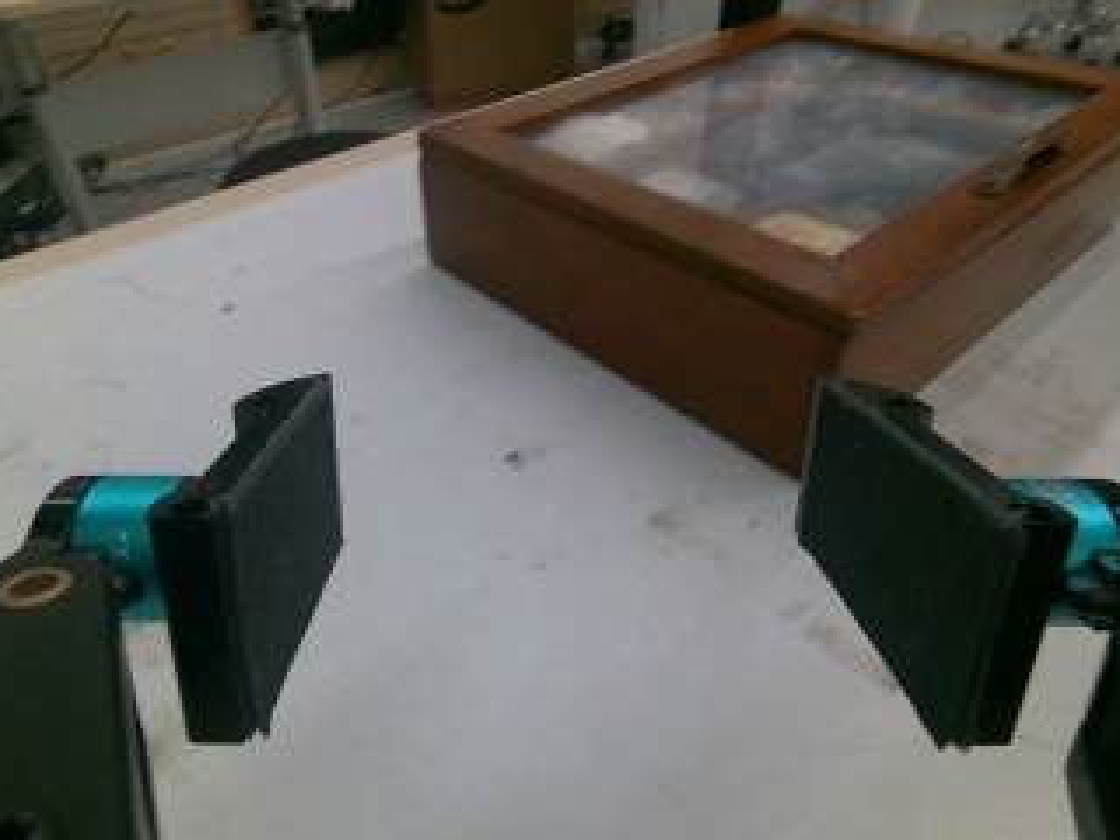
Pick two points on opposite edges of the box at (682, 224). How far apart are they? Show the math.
Real span ≈ 24.4 cm
Edge pixels: (424, 179), (1038, 287)
Span in pixels = √((1038 - 424)² + (287 - 179)²) = 623 px
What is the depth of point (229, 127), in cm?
231.8
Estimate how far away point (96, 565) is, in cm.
7.1
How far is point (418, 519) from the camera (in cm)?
22.3
